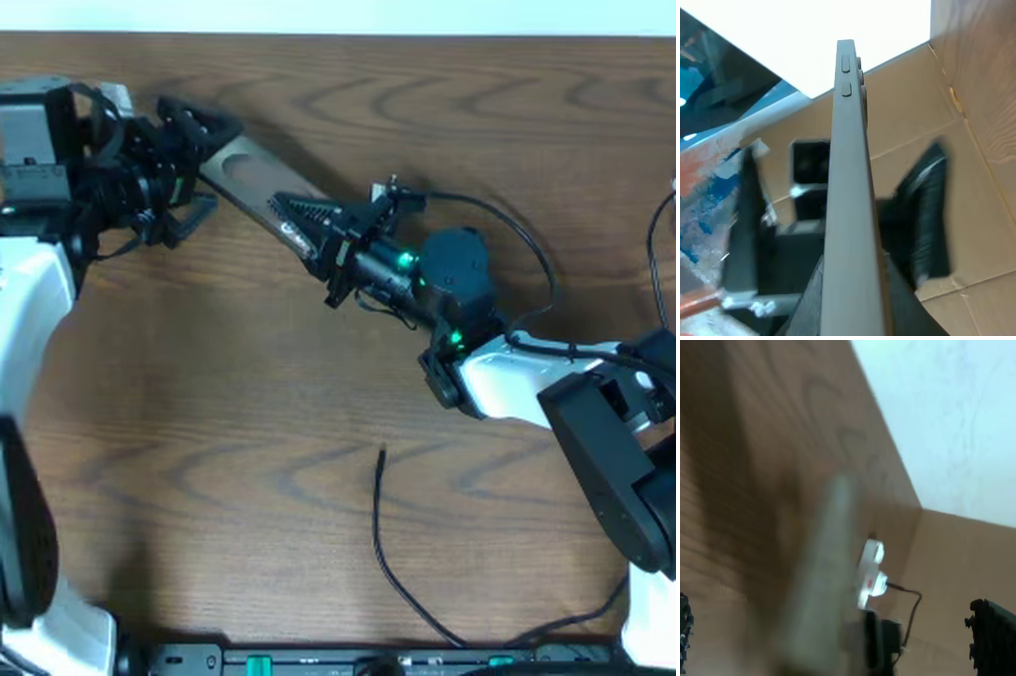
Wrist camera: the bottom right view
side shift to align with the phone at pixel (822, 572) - Left by 2.8 cm.
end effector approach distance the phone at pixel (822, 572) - 32.7 cm.
